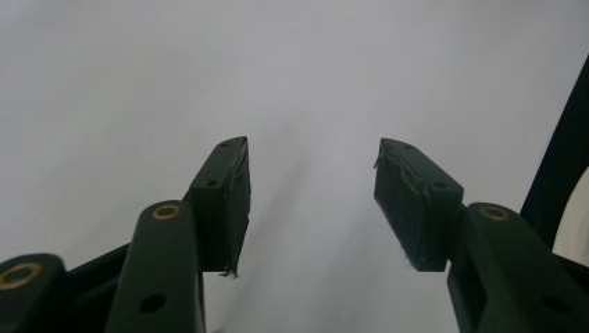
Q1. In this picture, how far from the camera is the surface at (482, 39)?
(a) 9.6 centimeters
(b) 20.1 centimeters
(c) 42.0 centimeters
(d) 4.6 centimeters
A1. b

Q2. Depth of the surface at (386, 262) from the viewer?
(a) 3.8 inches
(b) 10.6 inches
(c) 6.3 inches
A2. c

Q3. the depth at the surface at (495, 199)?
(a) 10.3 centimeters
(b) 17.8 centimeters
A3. b

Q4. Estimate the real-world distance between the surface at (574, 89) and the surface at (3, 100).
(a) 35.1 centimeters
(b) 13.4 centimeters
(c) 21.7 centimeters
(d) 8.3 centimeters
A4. a

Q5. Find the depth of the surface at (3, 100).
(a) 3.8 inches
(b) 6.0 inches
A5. b

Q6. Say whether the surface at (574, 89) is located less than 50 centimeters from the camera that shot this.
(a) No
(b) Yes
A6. b

